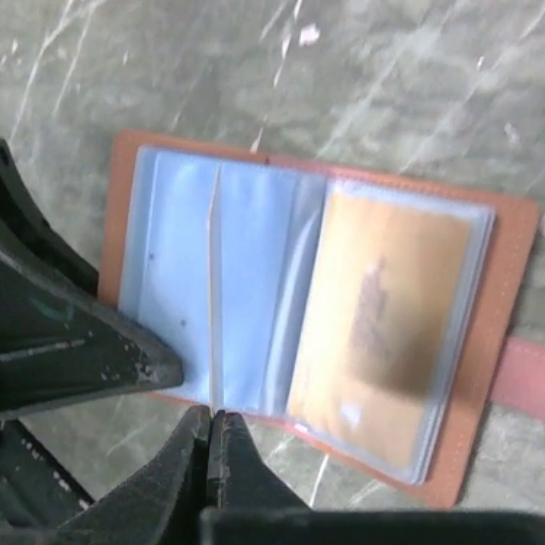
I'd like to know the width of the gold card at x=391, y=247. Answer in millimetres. 51
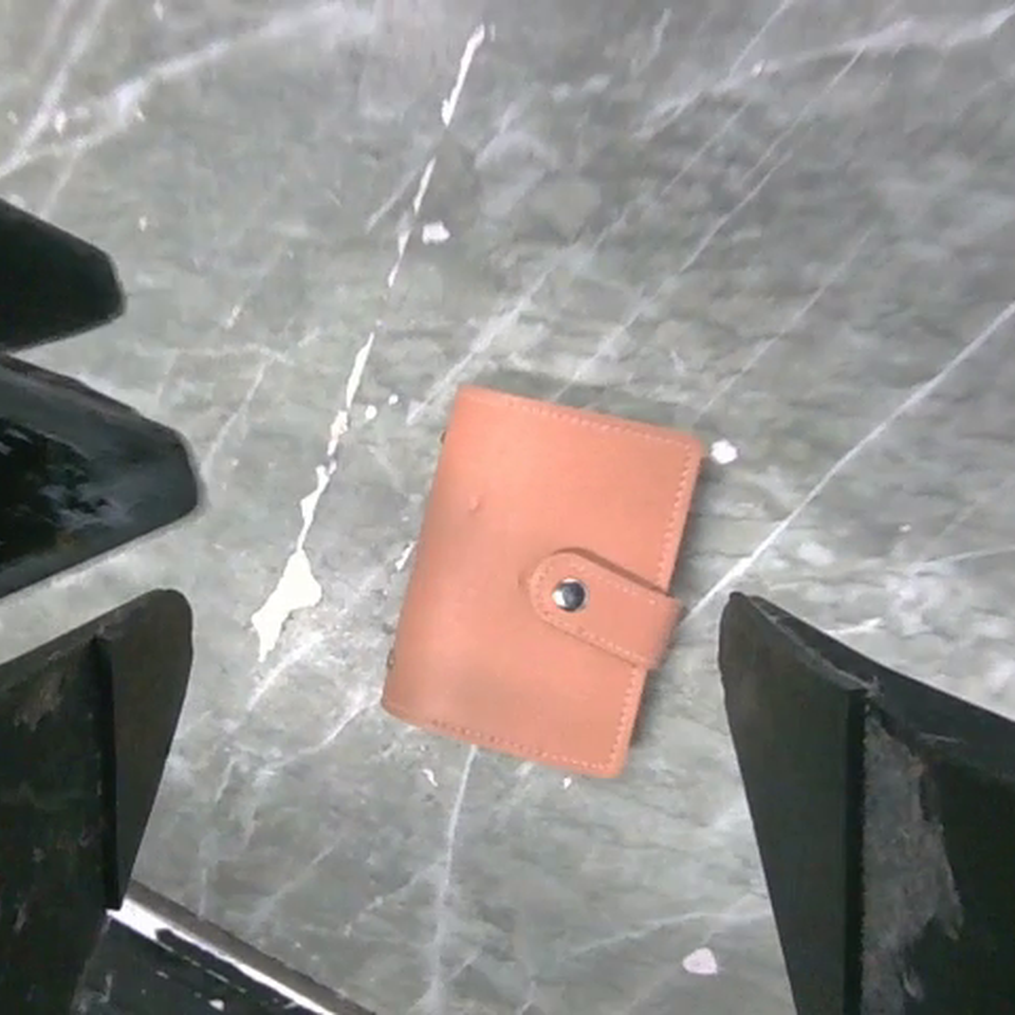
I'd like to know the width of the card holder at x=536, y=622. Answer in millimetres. 80
